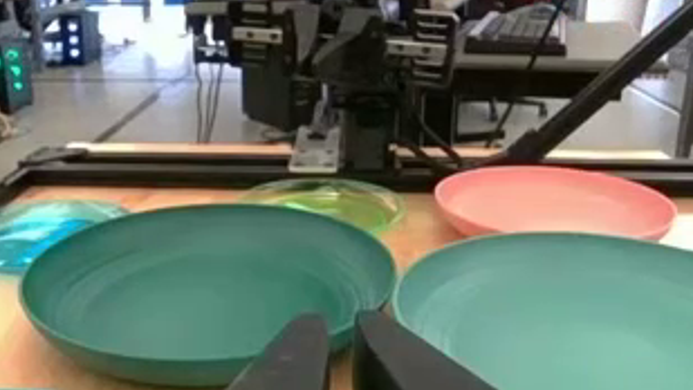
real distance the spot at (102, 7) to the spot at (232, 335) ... 511.9 centimeters
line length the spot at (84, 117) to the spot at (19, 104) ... 58.2 centimeters
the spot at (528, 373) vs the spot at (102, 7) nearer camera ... the spot at (528, 373)
